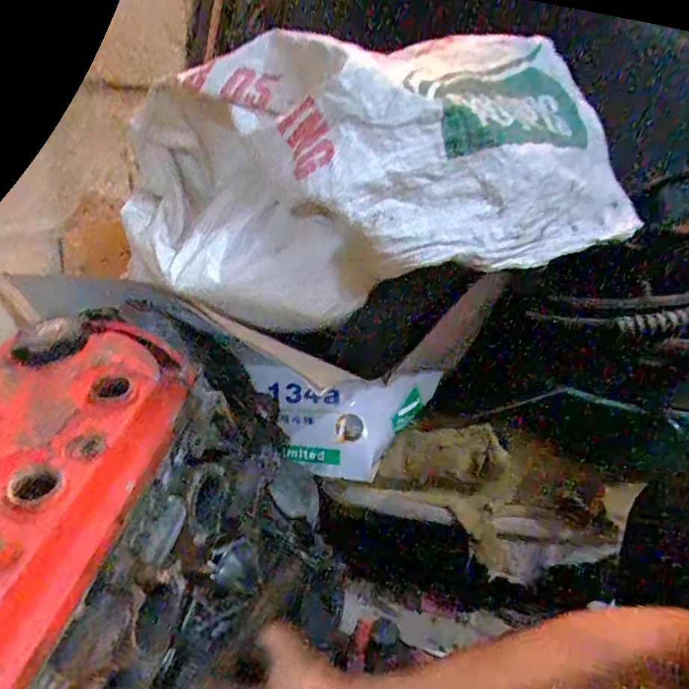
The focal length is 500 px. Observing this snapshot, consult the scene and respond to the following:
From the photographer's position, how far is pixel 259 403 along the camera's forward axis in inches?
25.31

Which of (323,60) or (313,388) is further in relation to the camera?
(313,388)

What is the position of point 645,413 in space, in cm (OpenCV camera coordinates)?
(36.6, 8.4, 60.6)

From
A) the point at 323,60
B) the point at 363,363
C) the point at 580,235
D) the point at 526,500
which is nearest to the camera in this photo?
the point at 323,60

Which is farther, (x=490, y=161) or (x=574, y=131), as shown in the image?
(x=574, y=131)

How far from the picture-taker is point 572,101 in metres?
0.527

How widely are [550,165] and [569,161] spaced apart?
0.165 feet

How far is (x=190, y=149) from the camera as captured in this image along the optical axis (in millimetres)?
571

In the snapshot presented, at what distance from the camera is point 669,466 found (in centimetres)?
64.0

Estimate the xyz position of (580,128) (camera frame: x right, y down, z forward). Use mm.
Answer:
(261, -239, 551)

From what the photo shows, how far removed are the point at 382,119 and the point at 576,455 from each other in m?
0.505

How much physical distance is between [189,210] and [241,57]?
16.6cm

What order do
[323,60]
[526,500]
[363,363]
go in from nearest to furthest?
[323,60] < [363,363] < [526,500]

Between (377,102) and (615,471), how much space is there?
56.2 cm

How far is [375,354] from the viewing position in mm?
599

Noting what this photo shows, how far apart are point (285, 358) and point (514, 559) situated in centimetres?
44.5

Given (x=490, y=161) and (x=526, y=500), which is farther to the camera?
(x=526, y=500)

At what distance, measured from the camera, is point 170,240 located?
0.547 metres

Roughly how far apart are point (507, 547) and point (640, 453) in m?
0.225

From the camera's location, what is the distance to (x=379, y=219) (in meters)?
0.432

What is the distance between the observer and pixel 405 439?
68.9 centimetres

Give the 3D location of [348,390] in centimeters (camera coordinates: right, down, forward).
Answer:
(0.5, 5.8, 63.1)

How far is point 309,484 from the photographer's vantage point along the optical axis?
2.137 feet
